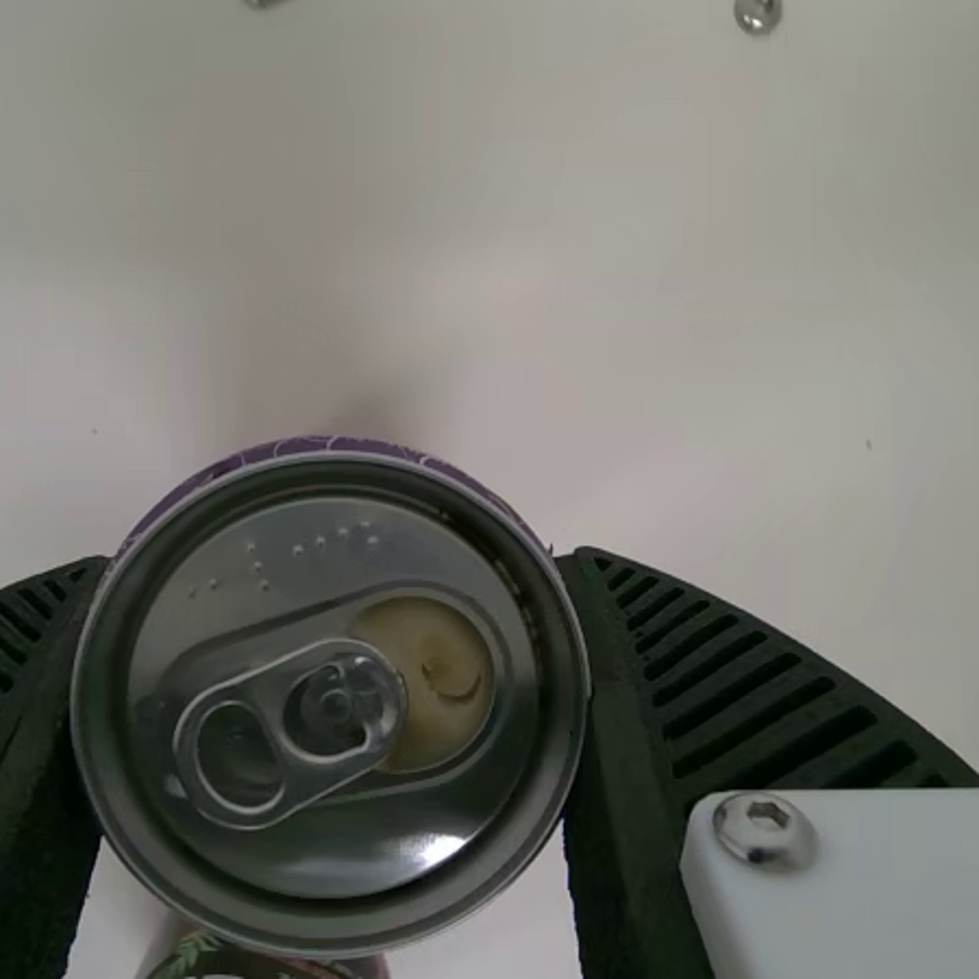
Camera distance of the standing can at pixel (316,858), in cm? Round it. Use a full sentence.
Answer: The standing can at pixel (316,858) is at a depth of 9 centimetres.
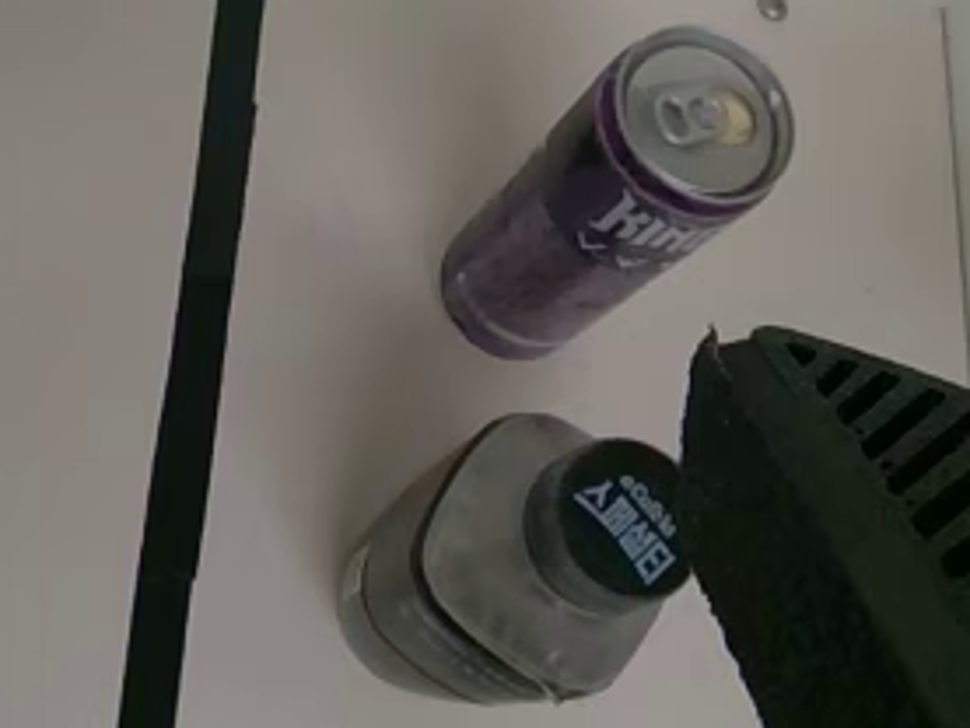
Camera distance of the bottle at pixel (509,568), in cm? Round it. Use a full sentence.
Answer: The bottle at pixel (509,568) is at a depth of 34 centimetres.
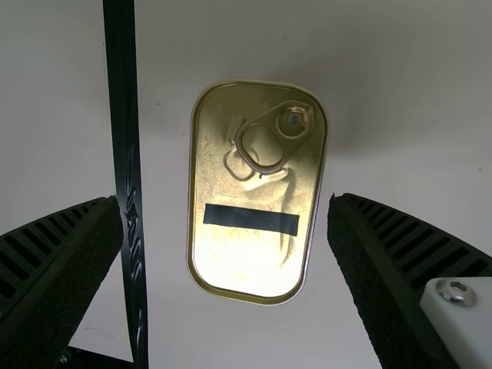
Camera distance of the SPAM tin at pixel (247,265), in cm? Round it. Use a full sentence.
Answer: The SPAM tin at pixel (247,265) is at a depth of 14 centimetres.
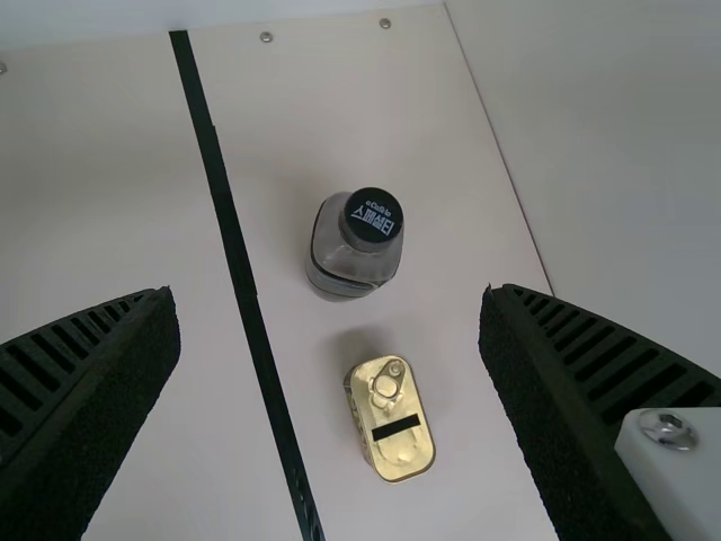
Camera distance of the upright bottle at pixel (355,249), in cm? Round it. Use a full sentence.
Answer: The upright bottle at pixel (355,249) is at a depth of 29 centimetres.
